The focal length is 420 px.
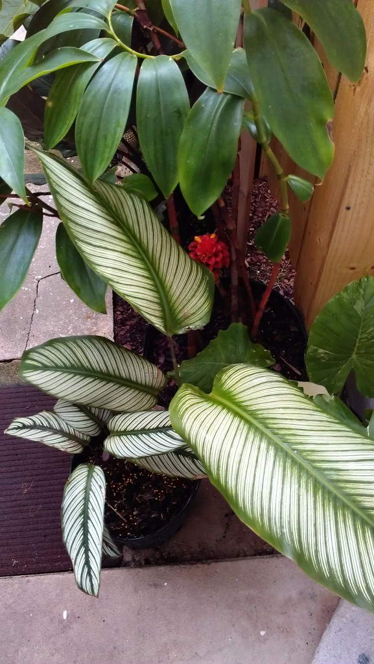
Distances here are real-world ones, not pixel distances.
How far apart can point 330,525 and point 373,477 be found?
69 mm

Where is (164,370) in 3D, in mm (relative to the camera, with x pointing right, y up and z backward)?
(-63, -107, -1159)

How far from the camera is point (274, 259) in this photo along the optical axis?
2.45ft

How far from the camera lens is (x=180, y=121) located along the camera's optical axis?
51cm

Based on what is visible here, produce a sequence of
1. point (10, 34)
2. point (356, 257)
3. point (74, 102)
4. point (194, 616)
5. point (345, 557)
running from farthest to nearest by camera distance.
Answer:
point (194, 616), point (356, 257), point (10, 34), point (74, 102), point (345, 557)

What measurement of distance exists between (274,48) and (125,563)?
3.75ft

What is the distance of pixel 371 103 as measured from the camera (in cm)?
64

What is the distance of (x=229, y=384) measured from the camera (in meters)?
0.63

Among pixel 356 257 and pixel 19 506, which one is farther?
pixel 19 506

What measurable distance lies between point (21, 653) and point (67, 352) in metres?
0.82

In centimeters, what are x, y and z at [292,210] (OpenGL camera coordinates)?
(28, 32, -110)

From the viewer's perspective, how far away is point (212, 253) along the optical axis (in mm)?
1022

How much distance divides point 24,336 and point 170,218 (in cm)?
88

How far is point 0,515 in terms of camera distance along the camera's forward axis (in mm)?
1178

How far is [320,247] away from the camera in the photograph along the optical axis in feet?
3.03

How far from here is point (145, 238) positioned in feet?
2.13

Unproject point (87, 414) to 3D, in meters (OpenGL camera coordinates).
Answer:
(-0.21, -0.18, -0.91)

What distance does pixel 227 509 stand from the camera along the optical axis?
3.71 ft

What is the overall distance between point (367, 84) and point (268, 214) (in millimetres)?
856

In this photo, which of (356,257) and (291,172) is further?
(291,172)

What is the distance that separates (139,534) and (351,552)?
0.66 meters

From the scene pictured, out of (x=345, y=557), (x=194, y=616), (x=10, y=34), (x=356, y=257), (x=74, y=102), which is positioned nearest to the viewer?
(x=345, y=557)
